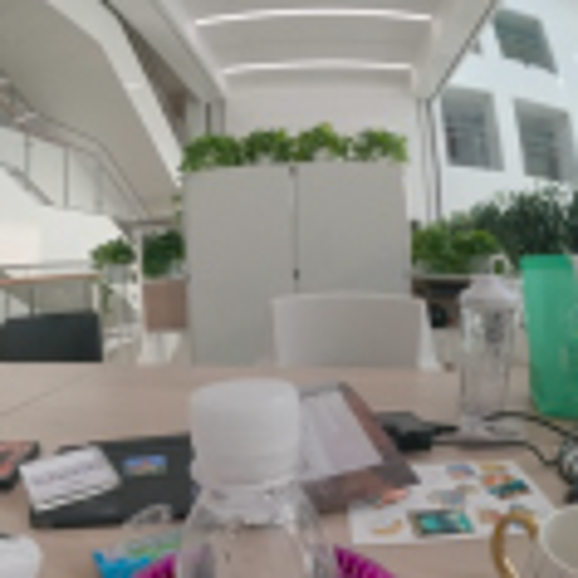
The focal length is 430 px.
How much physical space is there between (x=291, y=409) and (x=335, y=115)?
7.442 meters

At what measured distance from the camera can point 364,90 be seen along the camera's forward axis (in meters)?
6.753

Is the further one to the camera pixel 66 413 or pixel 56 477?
pixel 66 413

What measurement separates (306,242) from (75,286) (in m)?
2.687

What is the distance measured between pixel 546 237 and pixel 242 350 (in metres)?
2.904

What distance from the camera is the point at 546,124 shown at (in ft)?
17.999

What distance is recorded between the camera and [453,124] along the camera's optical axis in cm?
623.3

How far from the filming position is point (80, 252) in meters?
4.411

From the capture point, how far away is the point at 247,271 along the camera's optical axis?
2.819m

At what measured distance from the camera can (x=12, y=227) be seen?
3.212 meters

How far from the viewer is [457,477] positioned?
15.16 inches

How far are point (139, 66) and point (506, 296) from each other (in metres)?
5.993

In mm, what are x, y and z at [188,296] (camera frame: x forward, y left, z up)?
(2853, 675, -35)

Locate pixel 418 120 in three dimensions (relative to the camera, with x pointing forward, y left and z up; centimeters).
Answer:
(666.3, -219.0, 297.8)

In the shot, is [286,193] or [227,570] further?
[286,193]

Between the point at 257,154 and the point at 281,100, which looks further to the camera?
the point at 281,100

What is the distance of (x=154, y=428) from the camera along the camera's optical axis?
522mm

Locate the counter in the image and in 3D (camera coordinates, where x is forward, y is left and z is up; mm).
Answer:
(105, 413), at (580, 276, -178)
